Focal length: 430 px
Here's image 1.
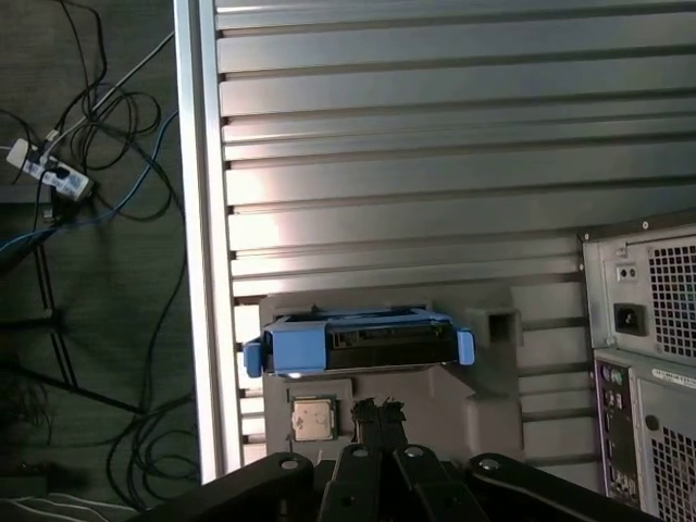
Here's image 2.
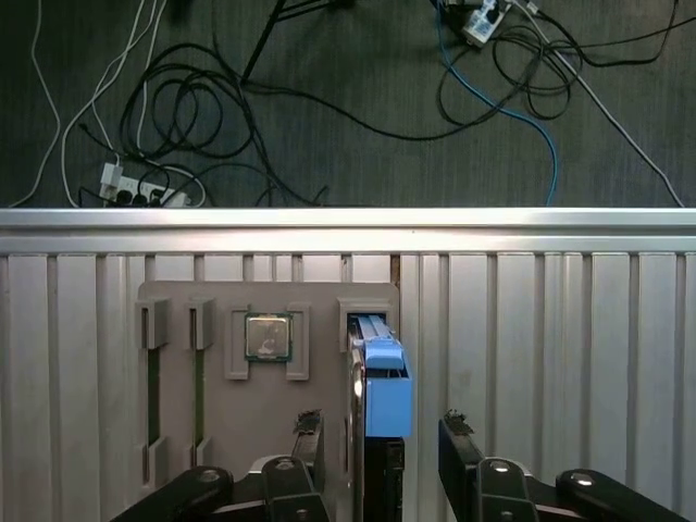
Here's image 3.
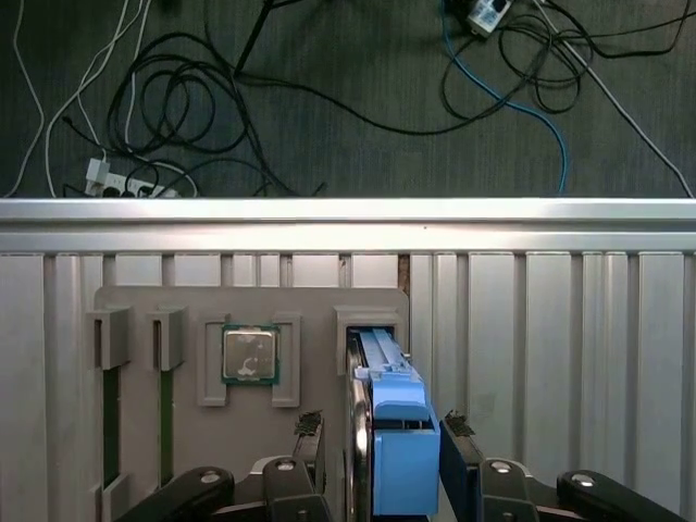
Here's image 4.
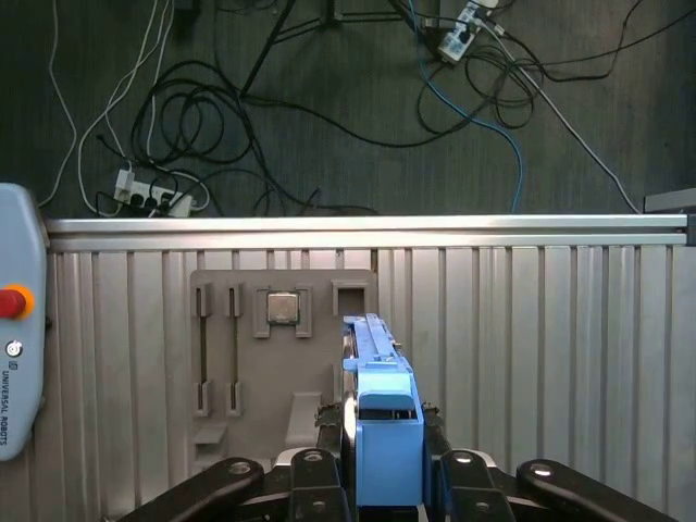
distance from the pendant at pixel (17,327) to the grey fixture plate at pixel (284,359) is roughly 28cm
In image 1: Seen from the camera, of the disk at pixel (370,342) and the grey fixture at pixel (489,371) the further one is the grey fixture.
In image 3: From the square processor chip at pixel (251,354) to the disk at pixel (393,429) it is 15cm.
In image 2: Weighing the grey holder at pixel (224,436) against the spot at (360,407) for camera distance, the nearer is the spot at (360,407).
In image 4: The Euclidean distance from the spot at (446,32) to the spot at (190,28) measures 78cm.
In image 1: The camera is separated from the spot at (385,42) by 38cm.
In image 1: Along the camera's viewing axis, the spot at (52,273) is 118cm out.
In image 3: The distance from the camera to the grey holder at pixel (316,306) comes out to 28cm.
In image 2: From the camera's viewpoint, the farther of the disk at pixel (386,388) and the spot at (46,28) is the spot at (46,28).
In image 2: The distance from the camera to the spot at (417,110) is 118cm.
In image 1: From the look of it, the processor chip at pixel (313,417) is 35cm from the camera.
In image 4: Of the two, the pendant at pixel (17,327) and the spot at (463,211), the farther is the spot at (463,211).
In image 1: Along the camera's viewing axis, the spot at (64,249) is 119cm out.
